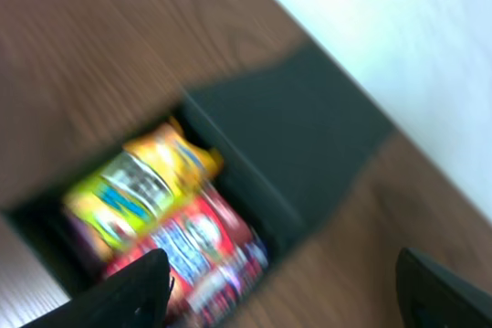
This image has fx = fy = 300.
Prompt: Camera distance of the yellow packet at (120, 200)?
1: 29.8 centimeters 2: 130.0 centimeters 3: 48.7 centimeters 4: 79.5 centimeters
Response: 1: 29.8 centimeters

Prompt: Based on this wrist cam shot, is the yellow packet at (120, 200) left of where the TCP is now?
1: No 2: Yes
Response: 2: Yes

